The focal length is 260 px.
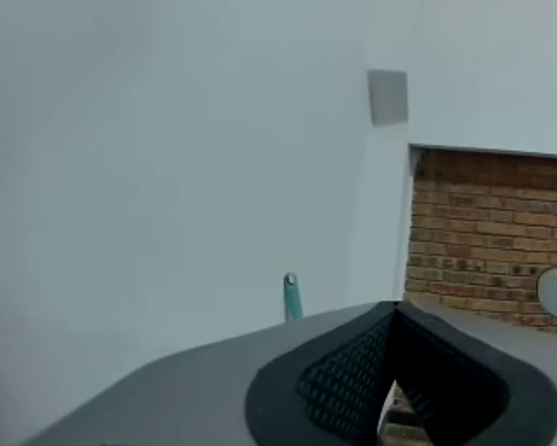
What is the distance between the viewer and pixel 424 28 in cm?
77.6

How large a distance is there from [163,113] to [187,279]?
0.191 m

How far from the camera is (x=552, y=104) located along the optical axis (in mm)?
535

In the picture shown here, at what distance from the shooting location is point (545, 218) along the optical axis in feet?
2.300

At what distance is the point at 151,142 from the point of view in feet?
0.890

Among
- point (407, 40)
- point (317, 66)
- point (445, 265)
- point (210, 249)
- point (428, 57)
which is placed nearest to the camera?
point (210, 249)

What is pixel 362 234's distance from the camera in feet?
3.135

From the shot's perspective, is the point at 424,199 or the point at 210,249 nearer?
the point at 210,249

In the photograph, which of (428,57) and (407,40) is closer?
(407,40)

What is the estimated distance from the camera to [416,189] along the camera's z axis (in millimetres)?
1014

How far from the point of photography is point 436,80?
2.557 feet

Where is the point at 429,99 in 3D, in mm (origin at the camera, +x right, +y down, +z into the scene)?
(552, -477, 805)

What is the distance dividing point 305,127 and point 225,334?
1.310 ft

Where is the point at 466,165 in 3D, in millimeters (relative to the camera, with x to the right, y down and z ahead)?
(772, -232, 879)

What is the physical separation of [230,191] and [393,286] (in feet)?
2.573

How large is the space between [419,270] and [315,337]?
1124 mm

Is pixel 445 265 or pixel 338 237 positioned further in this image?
pixel 445 265

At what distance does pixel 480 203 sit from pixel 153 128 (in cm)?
112.1

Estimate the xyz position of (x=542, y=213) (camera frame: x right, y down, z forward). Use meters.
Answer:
(1.056, 0.008, 0.709)

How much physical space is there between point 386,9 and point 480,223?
3.183 feet

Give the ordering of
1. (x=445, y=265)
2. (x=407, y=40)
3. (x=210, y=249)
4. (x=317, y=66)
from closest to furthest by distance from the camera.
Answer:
(x=210, y=249), (x=317, y=66), (x=407, y=40), (x=445, y=265)

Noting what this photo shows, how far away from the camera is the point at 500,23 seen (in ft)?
1.955

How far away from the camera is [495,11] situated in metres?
0.598
